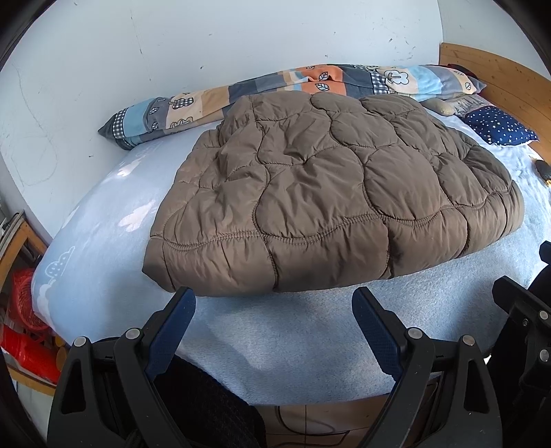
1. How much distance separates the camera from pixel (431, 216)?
Approximately 14.8 centimeters.
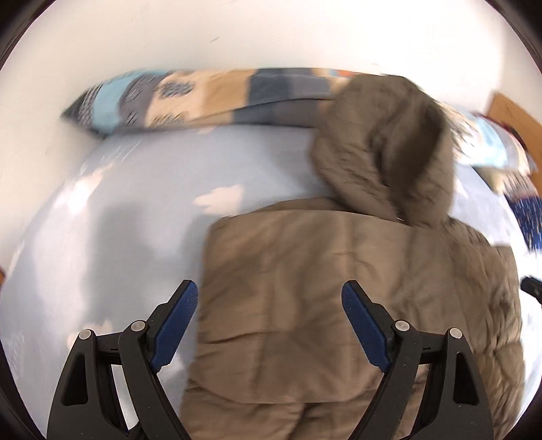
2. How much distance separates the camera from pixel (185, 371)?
Approximately 16.3 centimeters.
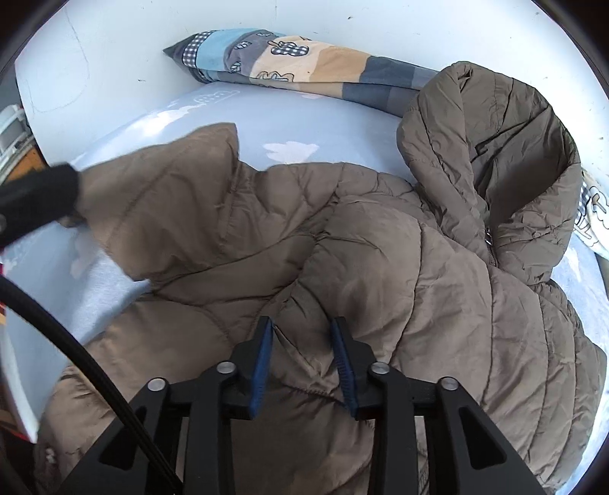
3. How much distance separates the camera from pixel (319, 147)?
Approximately 31.6 centimeters.
